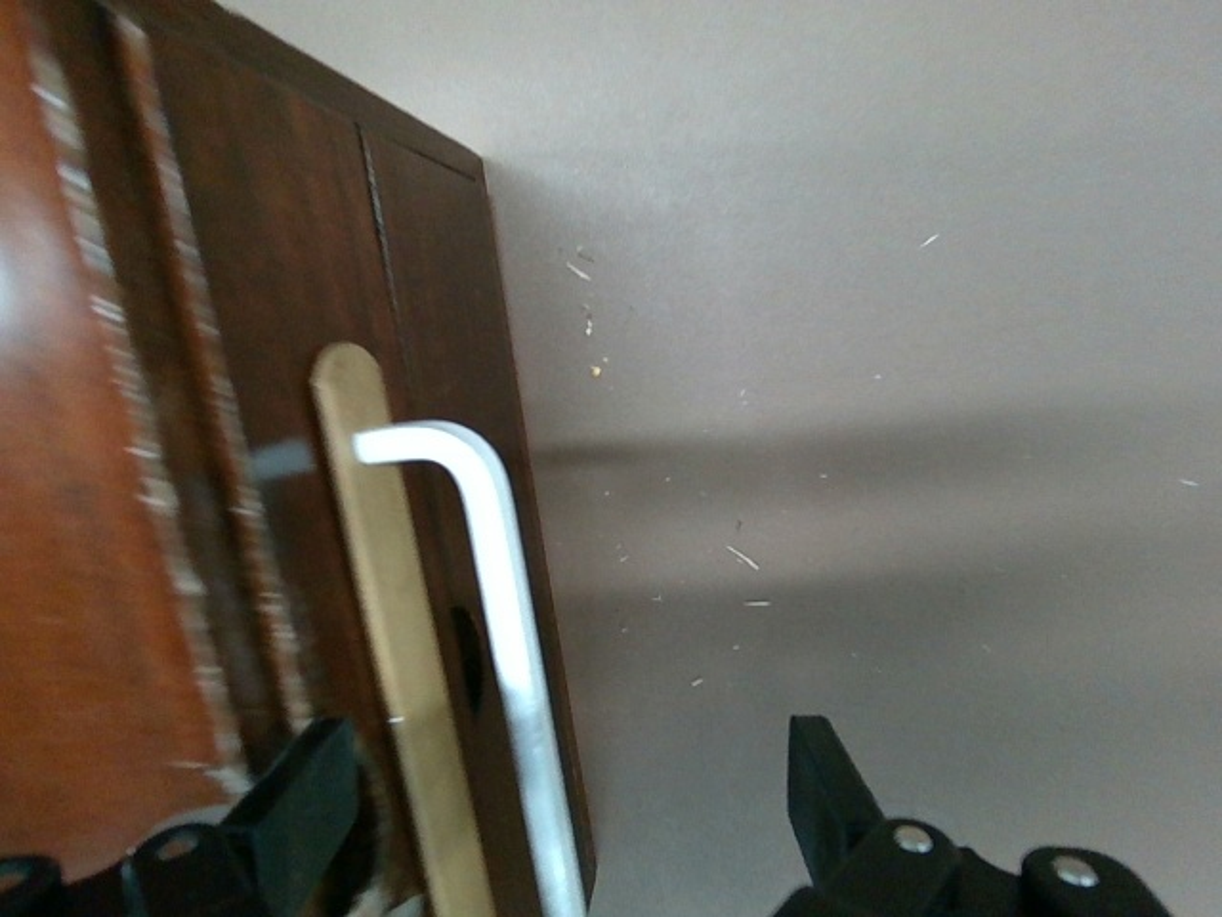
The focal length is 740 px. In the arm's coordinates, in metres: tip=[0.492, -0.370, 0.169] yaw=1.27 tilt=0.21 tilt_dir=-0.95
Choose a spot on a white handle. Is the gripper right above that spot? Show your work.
White handle: pixel (506, 633)
Spot straight below the gripper: (642, 508)
Offset right in the image ~ -0.019 m
Offset up in the image ~ 0.016 m, ignoring height (the point only appears below the landing spot because of the viewpoint)
Image right, in the arm's axes = (cos(yaw), sin(yaw)) = (cos(1.27), sin(1.27)) = (0.296, 0.955)
Image up, in the arm's axes = (-sin(yaw), cos(yaw)) = (-0.955, 0.296)
Move = offset right * image right + offset up * image up = -0.019 * (0.296, 0.955) + 0.016 * (-0.955, 0.296) = (-0.021, -0.013) m
Goal = tip + move = (0.492, -0.370) + (-0.021, -0.013) = (0.471, -0.383) m
Length of the move = sqrt((-0.021)**2 + (-0.013)**2) = 0.025 m
Lined up (within 0.02 m)? 0.025 >= 0.02, so no
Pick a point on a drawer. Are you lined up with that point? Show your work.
Drawer: pixel (430, 480)
Spot straight below the gripper: (642, 508)
Offset right in the image ~ -0.050 m
Offset up in the image ~ 0.044 m
Image right, in the arm's axes = (cos(yaw), sin(yaw)) = (cos(1.27), sin(1.27)) = (0.296, 0.955)
Image up, in the arm's axes = (-sin(yaw), cos(yaw)) = (-0.955, 0.296)
Move = offset right * image right + offset up * image up = -0.050 * (0.296, 0.955) + 0.044 * (-0.955, 0.296) = (-0.057, -0.035) m
Goal = tip + move = (0.492, -0.370) + (-0.057, -0.035) = (0.435, -0.405) m
Length of the move = sqrt((-0.057)**2 + (-0.035)**2) = 0.067 m
Lined up (within 0.02 m)? 0.067 >= 0.02, so no
